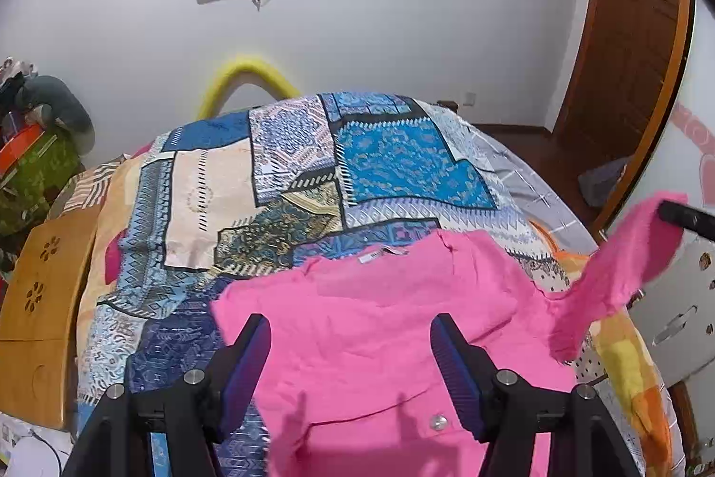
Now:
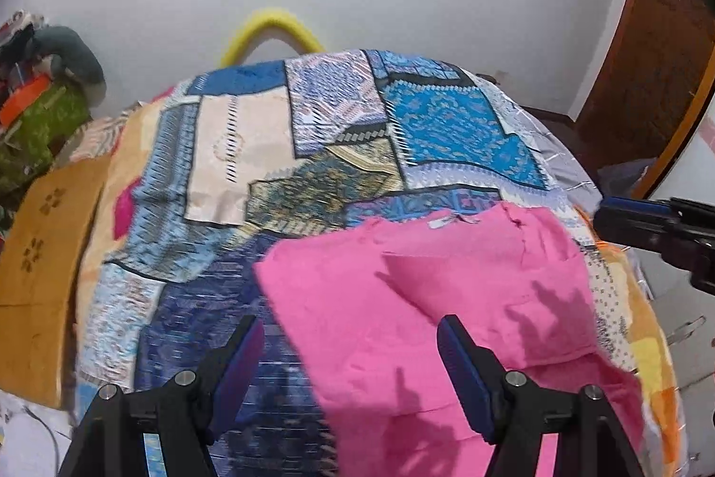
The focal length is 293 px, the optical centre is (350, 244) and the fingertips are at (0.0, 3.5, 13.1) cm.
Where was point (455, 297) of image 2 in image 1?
[374, 323]
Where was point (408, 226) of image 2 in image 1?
[344, 262]
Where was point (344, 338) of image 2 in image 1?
[279, 359]
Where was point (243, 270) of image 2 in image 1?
[206, 307]
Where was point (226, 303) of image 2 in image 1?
[193, 335]
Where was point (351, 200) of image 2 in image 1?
[298, 242]
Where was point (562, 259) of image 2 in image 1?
[497, 278]
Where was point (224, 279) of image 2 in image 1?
[192, 315]
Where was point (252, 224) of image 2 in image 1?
[217, 268]
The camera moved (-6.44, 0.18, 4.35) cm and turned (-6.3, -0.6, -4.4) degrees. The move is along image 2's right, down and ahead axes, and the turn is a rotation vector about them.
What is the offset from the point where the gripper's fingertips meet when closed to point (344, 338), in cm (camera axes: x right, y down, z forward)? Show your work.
Match in image 1: (279, 359)
Lens distortion: too large to triangulate
Depth ≈ 21.0 cm
Right of the camera ≈ -0.4 cm
Down from the camera ≈ 6.9 cm
From the fingertips = (right, down, depth) − fingertips = (-0.4, 6.9, 21.0) − (0.0, 3.5, 13.1) = (-0.4, 3.4, 7.9) cm
Would closing now pinch that exact spot? no
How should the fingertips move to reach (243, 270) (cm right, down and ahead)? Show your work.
Match in image 1: (206, 307)
Lens distortion: too large to triangulate
Depth ≈ 26.8 cm
Right of the camera ≈ -10.4 cm
Down from the camera ≈ 2.4 cm
From the fingertips = (right, down, depth) − fingertips = (-10.4, 2.4, 26.8) − (0.0, 3.5, 13.1) = (-10.4, -1.1, 13.7) cm
Would closing now pinch that exact spot? no
